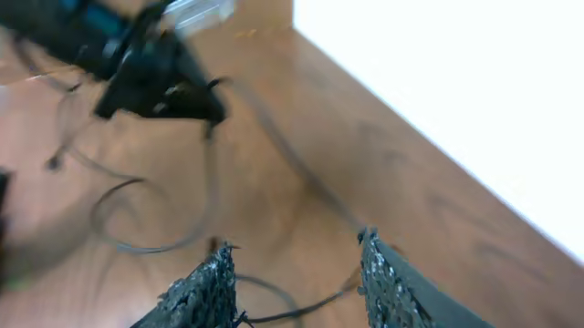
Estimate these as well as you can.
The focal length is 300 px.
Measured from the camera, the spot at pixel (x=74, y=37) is 0.20 meters away.
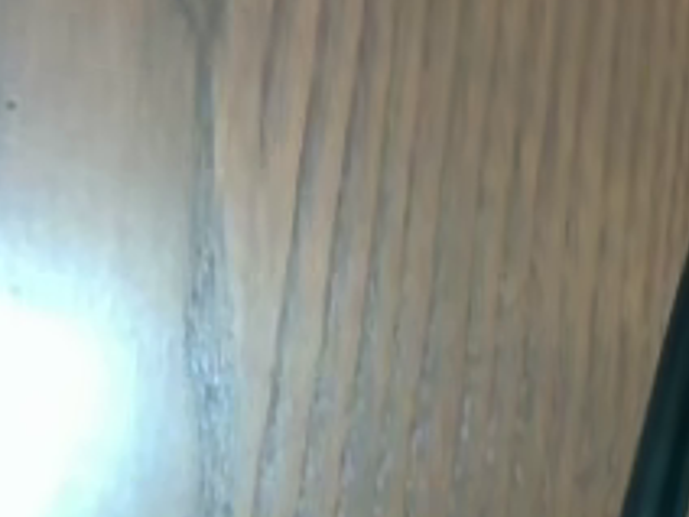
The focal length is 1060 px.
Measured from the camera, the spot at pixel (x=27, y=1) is 0.21 meters away.
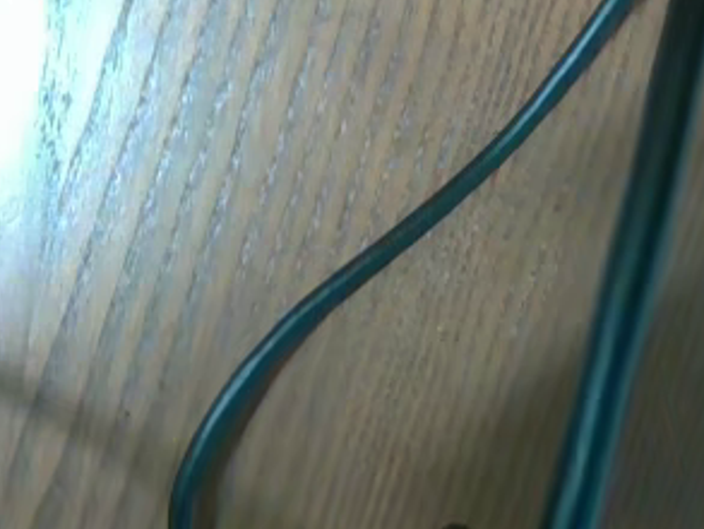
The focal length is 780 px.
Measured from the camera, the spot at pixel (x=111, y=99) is 0.16 meters away.
